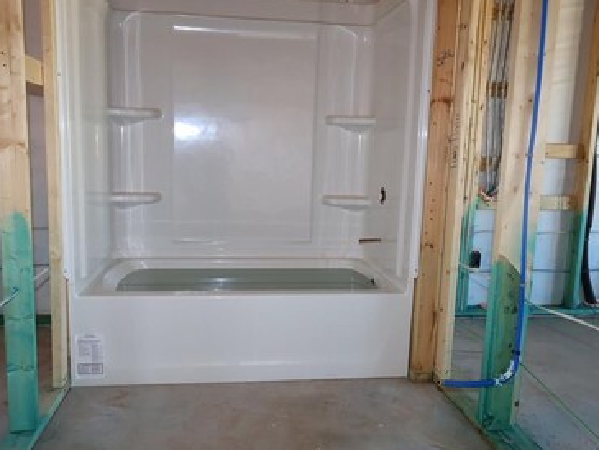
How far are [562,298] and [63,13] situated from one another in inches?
137

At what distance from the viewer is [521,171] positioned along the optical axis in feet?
5.60

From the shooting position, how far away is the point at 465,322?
3.15 meters

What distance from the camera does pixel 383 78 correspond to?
2656mm

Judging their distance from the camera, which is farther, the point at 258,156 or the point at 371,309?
the point at 258,156

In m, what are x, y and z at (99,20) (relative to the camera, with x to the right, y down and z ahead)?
(-1.02, -1.03, 2.41)

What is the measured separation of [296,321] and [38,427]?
3.56 feet

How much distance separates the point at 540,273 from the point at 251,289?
220cm

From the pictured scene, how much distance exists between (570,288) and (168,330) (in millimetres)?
2734

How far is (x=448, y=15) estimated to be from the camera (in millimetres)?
2050

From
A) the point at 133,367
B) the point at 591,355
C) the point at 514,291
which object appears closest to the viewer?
the point at 514,291

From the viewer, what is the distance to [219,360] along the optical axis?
2.20 meters

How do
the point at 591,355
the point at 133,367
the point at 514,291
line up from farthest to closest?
the point at 591,355 → the point at 133,367 → the point at 514,291

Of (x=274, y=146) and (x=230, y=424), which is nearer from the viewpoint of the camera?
(x=230, y=424)

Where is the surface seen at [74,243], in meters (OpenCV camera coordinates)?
(-0.96, 0.08, 2.06)

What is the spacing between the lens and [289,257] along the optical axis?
2937 mm

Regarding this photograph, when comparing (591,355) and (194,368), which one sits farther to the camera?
(591,355)

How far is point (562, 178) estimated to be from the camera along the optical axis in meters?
3.30

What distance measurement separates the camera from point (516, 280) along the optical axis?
1.77 meters

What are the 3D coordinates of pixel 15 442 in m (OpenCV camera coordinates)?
(-0.98, 0.75, 1.66)

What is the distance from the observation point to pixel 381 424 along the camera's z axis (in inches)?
76.4

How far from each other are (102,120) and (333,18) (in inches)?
55.5

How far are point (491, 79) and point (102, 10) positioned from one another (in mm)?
2334
